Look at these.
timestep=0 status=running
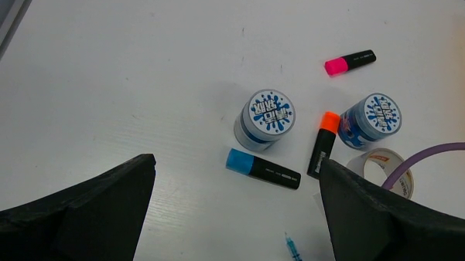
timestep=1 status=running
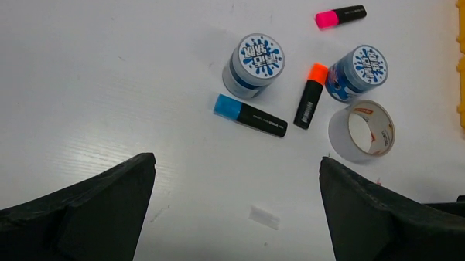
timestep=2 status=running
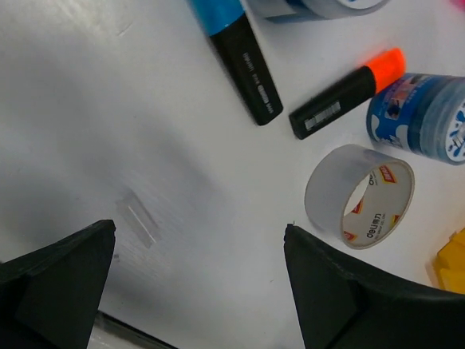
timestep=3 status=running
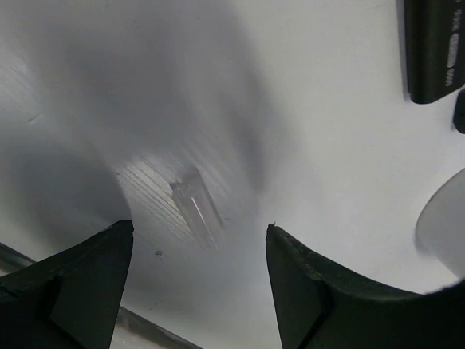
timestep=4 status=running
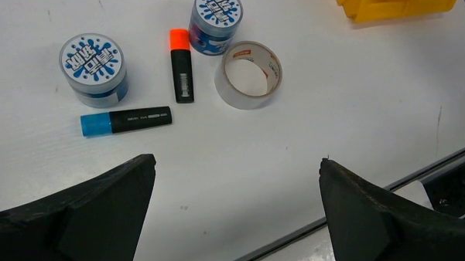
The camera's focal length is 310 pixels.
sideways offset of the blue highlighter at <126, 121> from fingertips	left 14.2 cm
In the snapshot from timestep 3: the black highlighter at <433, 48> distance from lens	12.1 cm
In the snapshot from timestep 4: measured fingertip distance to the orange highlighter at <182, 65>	29.0 cm
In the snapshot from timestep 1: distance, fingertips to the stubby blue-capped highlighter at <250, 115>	26.1 cm
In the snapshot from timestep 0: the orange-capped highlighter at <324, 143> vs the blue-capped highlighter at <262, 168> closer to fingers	the blue-capped highlighter
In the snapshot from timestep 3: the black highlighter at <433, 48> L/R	right
